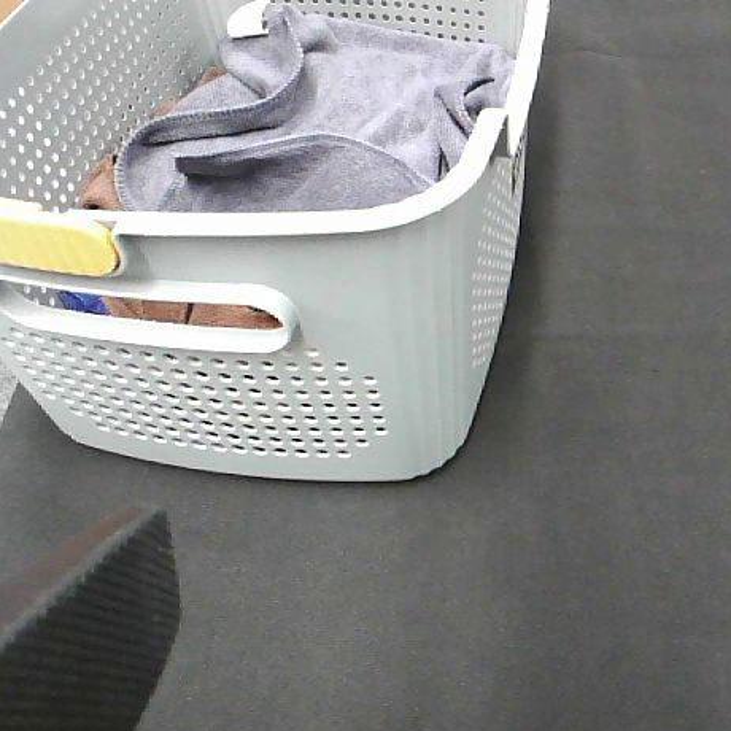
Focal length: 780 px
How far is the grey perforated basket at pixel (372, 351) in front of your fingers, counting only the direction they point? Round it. 20 centimeters
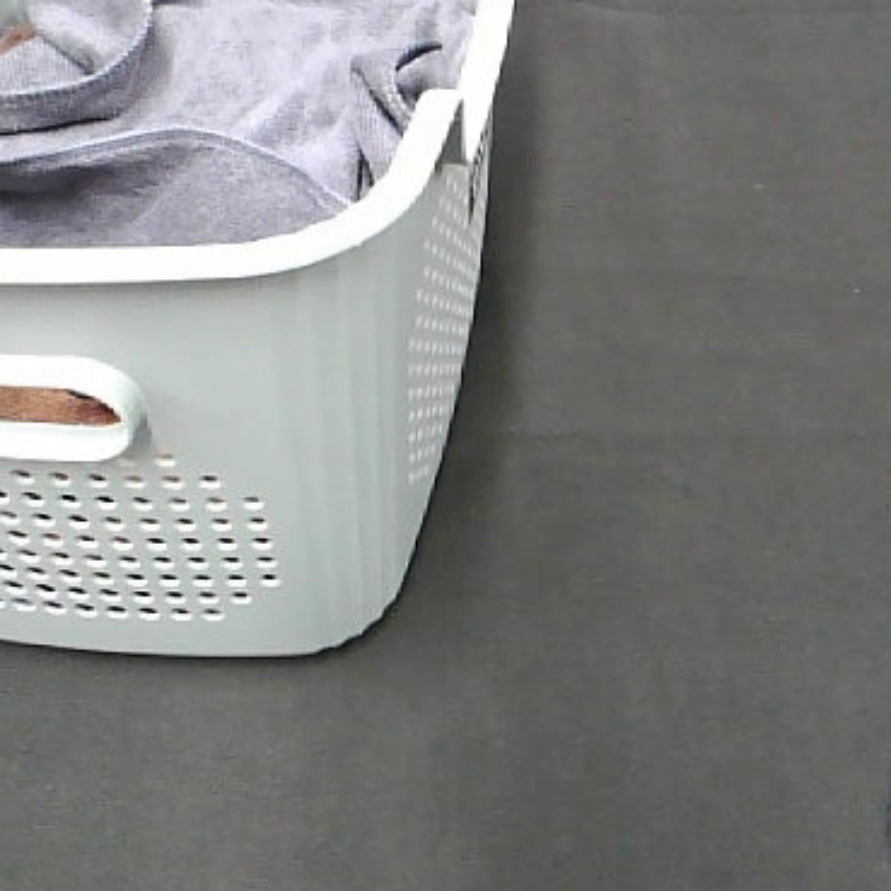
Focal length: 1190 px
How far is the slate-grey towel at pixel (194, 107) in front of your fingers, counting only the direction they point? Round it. 43 centimeters
